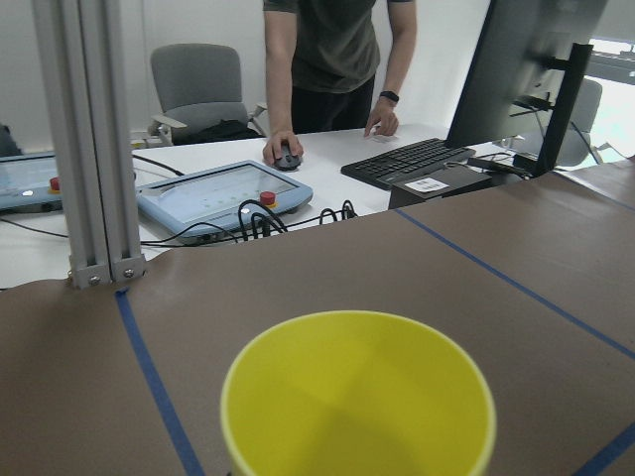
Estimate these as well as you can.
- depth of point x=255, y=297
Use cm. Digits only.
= 47.1
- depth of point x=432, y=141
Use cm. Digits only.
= 133.2
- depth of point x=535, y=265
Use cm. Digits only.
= 58.2
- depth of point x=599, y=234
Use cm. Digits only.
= 67.9
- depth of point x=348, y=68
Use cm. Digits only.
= 136.7
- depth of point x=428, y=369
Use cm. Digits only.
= 13.8
